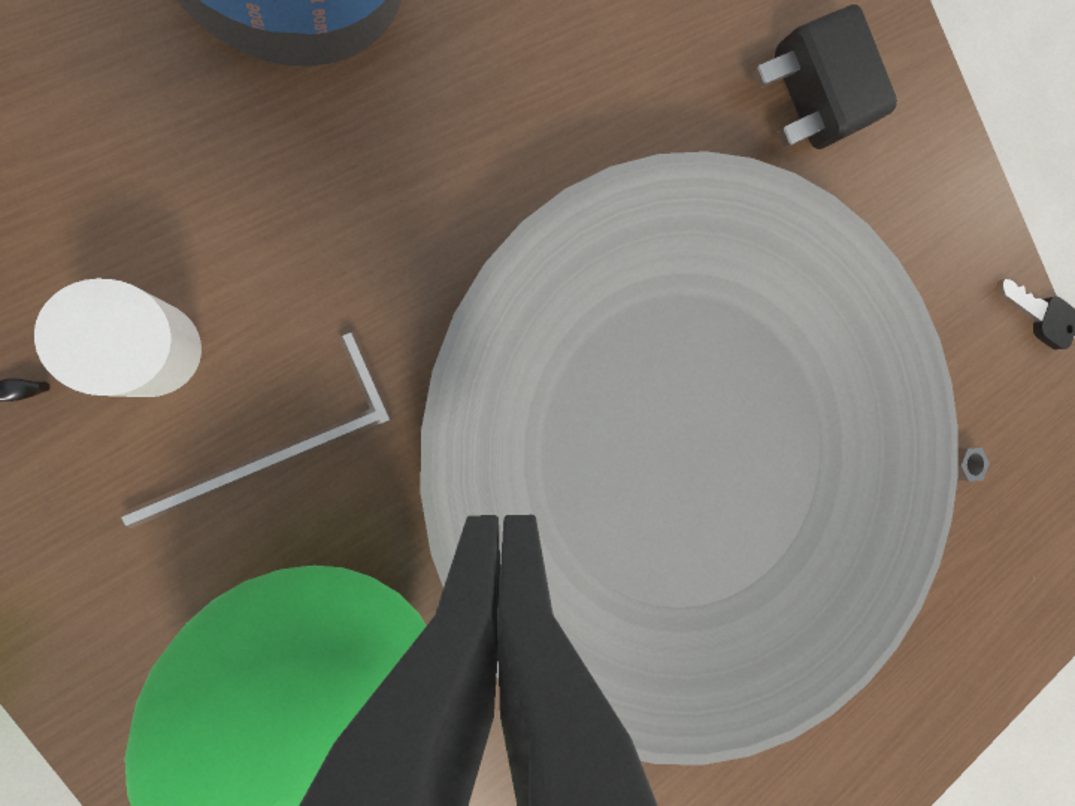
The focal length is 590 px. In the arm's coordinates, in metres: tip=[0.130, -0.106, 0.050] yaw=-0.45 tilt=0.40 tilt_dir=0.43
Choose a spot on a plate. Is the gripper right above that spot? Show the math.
Plate: at (703, 444)
Going straight down, the gripper lands at: (464, 517)
Error right in the picture ≈ 0.085 m
Error up in the picture ≈ 0.018 m
Picture right, in the arm's axes = (cos(yaw), sin(yaw)) = (cos(-0.45), sin(-0.45)) = (0.900, -0.435)
Picture up, in the arm's axes = (-sin(yaw), cos(yaw)) = (0.435, 0.900)
Move = error right × picture right + error up × picture up = 0.085 × (0.900, -0.435) + 0.018 × (0.435, 0.900) = (0.084, -0.021) m
Target = tip + move = (0.130, -0.106) + (0.084, -0.021) = (0.214, -0.127) m
Length of the move = √(0.084² + (-0.021)²) = 0.087 m
Lined up (within 0.02 m)? 0.087 ≥ 0.02, so no
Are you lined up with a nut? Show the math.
Nut: at (972, 463)
Going straight down, the gripper lands at: (464, 517)
Error right in the picture ≈ 0.208 m
Error up in the picture ≈ 0.005 m
Picture right, in the arm's axes = (cos(yaw), sin(yaw)) = (cos(-0.45), sin(-0.45)) = (0.900, -0.435)
Picture up, in the arm's axes = (-sin(yaw), cos(yaw)) = (0.435, 0.900)
Move = error right × picture right + error up × picture up = 0.208 × (0.900, -0.435) + 0.005 × (0.435, 0.900) = (0.189, -0.086) m
Target = tip + move = (0.130, -0.106) + (0.189, -0.086) = (0.319, -0.192) m
Length of the move = √(0.189² + (-0.086)²) = 0.208 m
Lined up (within 0.02 m)? 0.208 ≥ 0.02, so no
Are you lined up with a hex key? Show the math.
Hex key: at (279, 453)
Going straight down, the gripper lands at: (464, 517)
Error right in the picture ≈ -0.048 m
Error up in the picture ≈ 0.019 m
Picture right, in the arm's axes = (cos(yaw), sin(yaw)) = (cos(-0.45), sin(-0.45)) = (0.900, -0.435)
Picture up, in the arm's axes = (-sin(yaw), cos(yaw)) = (0.435, 0.900)
Move = error right × picture right + error up × picture up = -0.048 × (0.900, -0.435) + 0.019 × (0.435, 0.900) = (-0.035, 0.038) m
Target = tip + move = (0.130, -0.106) + (-0.035, 0.038) = (0.095, -0.068) m
Length of the move = √((-0.035)² + 0.038²) = 0.052 m
Lined up (within 0.02 m)? 0.052 ≥ 0.02, so no
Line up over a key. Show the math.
Key: at (1044, 314)
Going straight down, the gripper lands at: (464, 517)
Error right in the picture ≈ 0.248 m
Error up in the picture ≈ 0.066 m
Picture right, in the arm's axes = (cos(yaw), sin(yaw)) = (cos(-0.45), sin(-0.45)) = (0.900, -0.435)
Picture up, in the arm's axes = (-sin(yaw), cos(yaw)) = (0.435, 0.900)
Move = error right × picture right + error up × picture up = 0.248 × (0.900, -0.435) + 0.066 × (0.435, 0.900) = (0.252, -0.048) m
Target = tip + move = (0.130, -0.106) + (0.252, -0.048) = (0.382, -0.154) m
Length of the move = √(0.252² + (-0.048)²) = 0.257 m
Lined up already (within 0.02 m)? 0.257 ≥ 0.02, so no
